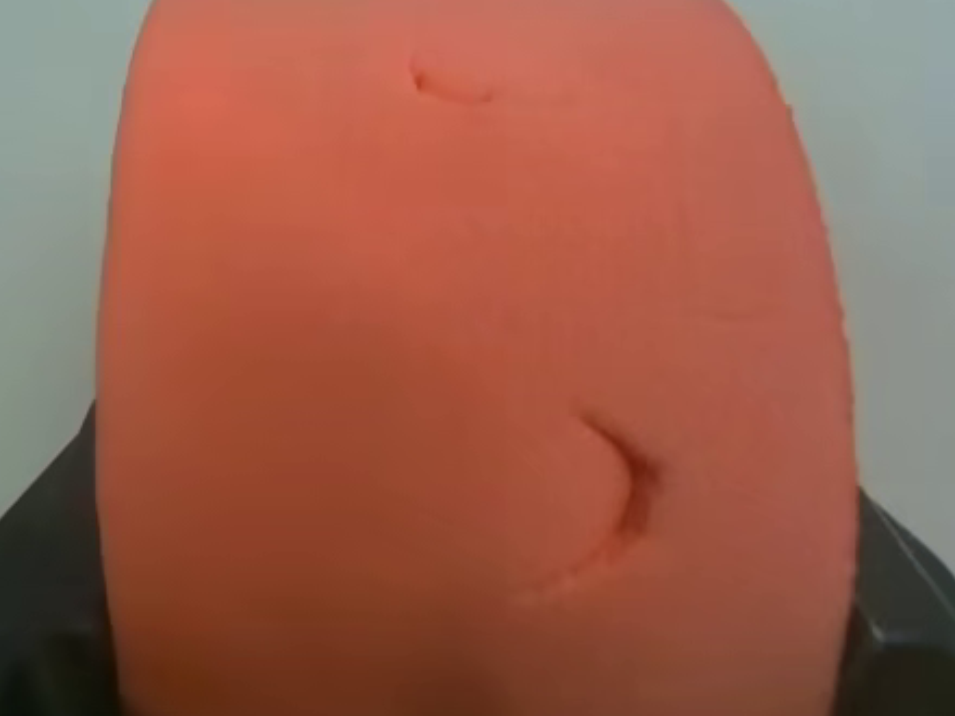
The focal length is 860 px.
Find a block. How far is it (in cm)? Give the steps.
Location: (480, 395)
Opposite edges: (98, 401), (851, 401)
Size in pixels = 851 - 98 = 753 px
Actual size ≈ 5.3 cm
Depth = focal length · actual size / size in pixels = 860 · 5.3 / 753 = 6.1 cm
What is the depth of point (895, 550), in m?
0.06
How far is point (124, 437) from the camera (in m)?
0.06
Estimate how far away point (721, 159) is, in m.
0.06
